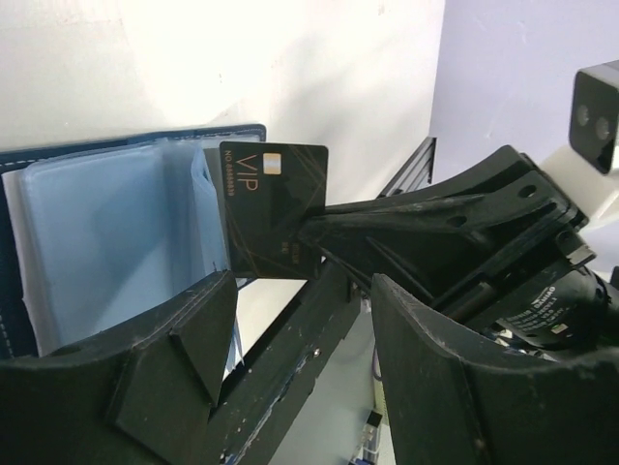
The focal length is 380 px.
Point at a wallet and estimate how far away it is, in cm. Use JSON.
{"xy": [153, 208], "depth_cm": 16.6}
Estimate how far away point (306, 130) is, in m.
0.28
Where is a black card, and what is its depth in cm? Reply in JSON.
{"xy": [274, 181], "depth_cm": 19.5}
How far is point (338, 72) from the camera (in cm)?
30.8
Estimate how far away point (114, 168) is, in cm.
14.5
